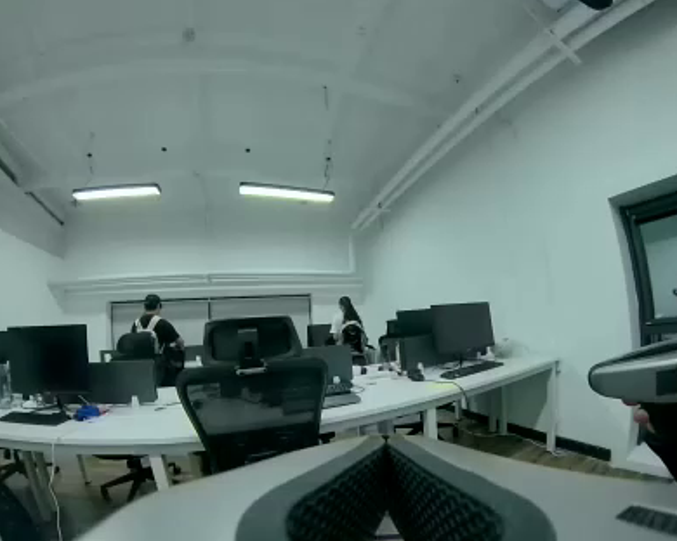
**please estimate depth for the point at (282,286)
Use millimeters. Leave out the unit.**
4394

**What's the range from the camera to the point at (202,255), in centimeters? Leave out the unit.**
414.4

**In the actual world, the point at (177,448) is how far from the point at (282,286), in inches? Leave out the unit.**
143.4

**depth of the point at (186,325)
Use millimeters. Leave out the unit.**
4222

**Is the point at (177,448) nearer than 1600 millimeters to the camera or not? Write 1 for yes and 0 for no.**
1

